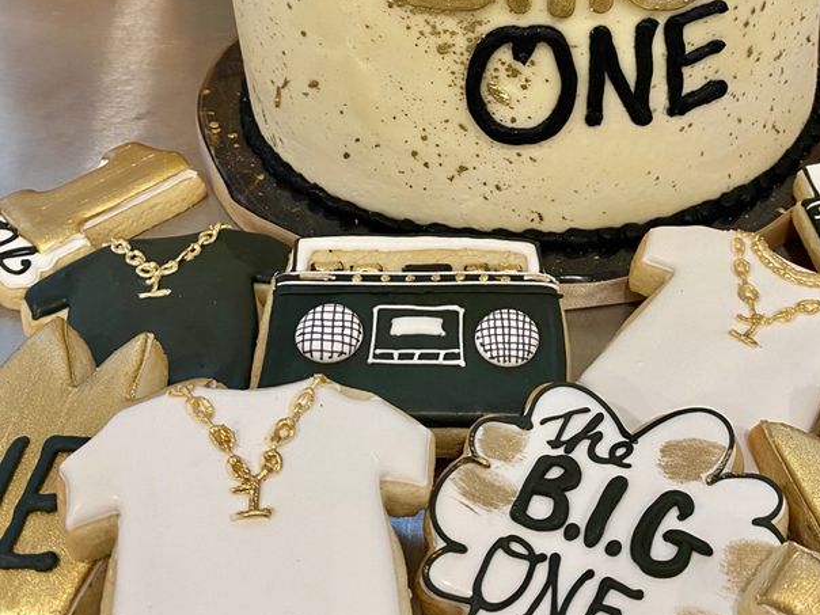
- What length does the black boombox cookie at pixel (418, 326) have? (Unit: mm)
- 87 millimeters
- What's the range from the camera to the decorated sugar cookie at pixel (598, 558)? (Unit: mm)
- 404 millimeters
